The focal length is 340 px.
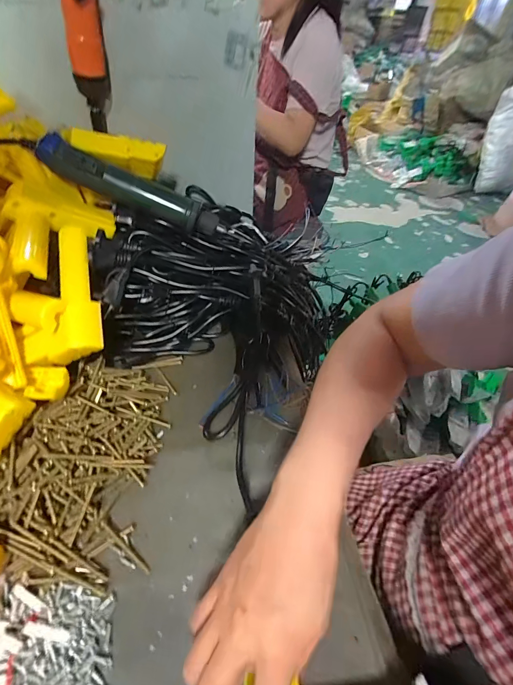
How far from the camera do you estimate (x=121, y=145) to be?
436mm

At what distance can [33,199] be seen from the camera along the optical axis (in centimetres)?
37.5

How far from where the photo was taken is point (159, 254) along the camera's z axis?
0.405 meters

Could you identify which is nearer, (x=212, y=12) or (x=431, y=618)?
(x=431, y=618)

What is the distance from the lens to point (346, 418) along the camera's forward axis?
0.879 ft

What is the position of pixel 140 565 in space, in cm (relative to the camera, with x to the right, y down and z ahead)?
(-9.2, 17.6, 26.7)

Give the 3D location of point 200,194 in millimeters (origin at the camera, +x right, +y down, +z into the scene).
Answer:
(-96, -254, 582)

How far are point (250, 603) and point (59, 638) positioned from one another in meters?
0.145

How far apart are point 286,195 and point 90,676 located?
107.7 cm

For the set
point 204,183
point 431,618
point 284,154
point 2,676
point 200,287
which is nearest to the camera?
point 2,676

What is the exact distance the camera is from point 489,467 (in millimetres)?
222

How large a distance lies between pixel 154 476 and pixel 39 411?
0.419 ft

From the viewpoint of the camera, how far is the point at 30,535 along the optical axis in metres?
0.273

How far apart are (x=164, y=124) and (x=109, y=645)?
65.9 centimetres

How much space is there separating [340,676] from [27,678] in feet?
0.670

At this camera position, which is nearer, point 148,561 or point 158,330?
point 148,561

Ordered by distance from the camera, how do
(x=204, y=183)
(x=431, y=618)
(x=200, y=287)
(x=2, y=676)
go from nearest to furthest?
1. (x=2, y=676)
2. (x=431, y=618)
3. (x=200, y=287)
4. (x=204, y=183)

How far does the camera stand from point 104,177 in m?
0.415

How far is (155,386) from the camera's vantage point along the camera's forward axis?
38.6cm

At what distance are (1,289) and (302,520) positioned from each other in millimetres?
339

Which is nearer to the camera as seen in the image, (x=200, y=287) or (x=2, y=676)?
(x=2, y=676)

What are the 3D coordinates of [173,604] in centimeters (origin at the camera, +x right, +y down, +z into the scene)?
(-6.2, 19.5, 25.2)

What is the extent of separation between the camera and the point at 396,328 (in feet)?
1.014
